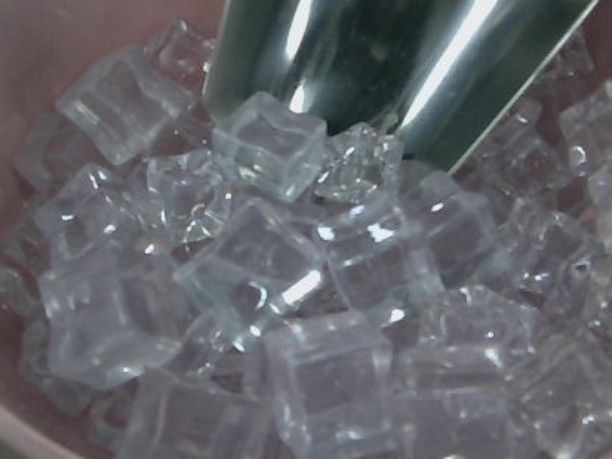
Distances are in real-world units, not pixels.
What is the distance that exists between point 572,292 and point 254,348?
7.9cm

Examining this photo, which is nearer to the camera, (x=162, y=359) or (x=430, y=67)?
(x=162, y=359)

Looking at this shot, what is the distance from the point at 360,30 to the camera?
7.36 inches

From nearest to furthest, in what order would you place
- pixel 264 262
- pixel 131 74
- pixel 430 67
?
pixel 264 262 < pixel 430 67 < pixel 131 74

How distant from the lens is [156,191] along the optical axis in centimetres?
17.8

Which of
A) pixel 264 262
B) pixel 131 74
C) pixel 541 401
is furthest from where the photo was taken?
pixel 131 74

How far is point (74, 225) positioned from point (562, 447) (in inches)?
4.85

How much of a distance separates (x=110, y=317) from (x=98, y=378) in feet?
0.043

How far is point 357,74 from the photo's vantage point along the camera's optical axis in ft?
0.627

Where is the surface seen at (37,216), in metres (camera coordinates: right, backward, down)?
(-0.070, -0.179, -0.003)

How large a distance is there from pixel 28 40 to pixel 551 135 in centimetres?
15.6

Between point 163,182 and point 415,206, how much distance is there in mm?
65

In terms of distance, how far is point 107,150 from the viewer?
19.5cm

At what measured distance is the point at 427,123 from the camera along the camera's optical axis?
0.628 feet

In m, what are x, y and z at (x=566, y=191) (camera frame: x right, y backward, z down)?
(0.073, -0.192, -0.011)

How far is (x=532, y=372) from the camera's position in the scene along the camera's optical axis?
0.145 m

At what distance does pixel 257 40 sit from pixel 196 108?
3.0 centimetres

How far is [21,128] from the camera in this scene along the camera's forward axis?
0.198 metres

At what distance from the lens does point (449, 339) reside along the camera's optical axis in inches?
6.05

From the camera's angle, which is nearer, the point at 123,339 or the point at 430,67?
the point at 123,339

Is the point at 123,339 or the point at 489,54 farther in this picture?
the point at 489,54

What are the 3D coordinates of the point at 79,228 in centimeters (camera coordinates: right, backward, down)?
(-5.8, -17.6, 0.0)

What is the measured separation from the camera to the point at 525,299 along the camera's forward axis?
0.564ft
